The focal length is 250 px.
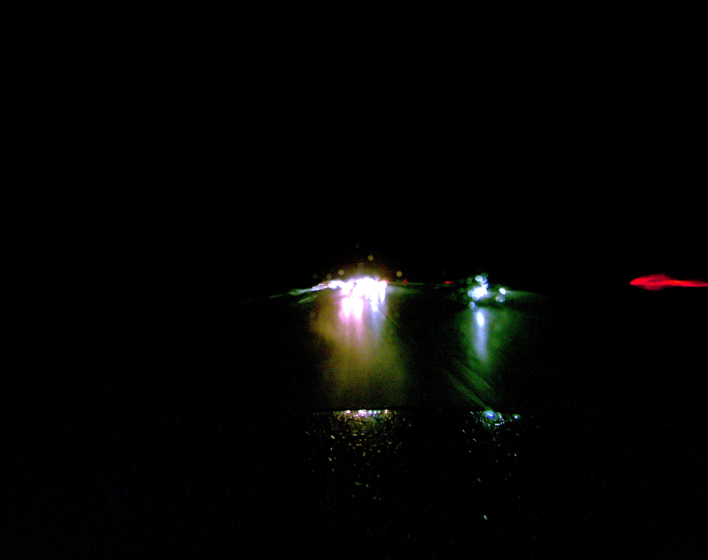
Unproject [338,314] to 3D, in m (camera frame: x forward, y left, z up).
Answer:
(12.39, 0.83, -1.59)

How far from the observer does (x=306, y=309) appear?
1517 centimetres

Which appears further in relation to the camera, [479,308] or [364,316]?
[479,308]

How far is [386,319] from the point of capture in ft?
34.6

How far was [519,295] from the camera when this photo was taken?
19407 mm

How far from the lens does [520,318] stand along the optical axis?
9.61m

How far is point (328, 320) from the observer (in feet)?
35.2

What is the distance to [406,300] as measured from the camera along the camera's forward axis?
1922 cm

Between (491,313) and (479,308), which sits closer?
(491,313)

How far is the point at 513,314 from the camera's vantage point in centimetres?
1055

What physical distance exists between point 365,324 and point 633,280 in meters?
35.3

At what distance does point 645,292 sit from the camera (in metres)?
12.1

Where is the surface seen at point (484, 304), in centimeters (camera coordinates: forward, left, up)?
(1481, -769, -129)

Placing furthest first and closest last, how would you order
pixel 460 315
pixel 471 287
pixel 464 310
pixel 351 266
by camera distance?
pixel 351 266, pixel 471 287, pixel 464 310, pixel 460 315

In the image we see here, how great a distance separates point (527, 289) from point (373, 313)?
51.1 ft

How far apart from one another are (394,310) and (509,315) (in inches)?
205

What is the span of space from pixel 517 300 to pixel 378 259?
201 ft

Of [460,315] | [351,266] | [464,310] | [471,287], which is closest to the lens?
[460,315]

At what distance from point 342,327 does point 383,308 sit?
6.00 m

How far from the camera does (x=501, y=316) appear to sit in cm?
1036

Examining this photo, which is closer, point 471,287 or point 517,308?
point 517,308

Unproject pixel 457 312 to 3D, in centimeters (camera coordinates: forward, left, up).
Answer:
(1183, -488, -141)

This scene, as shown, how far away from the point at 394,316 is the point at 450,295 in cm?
790
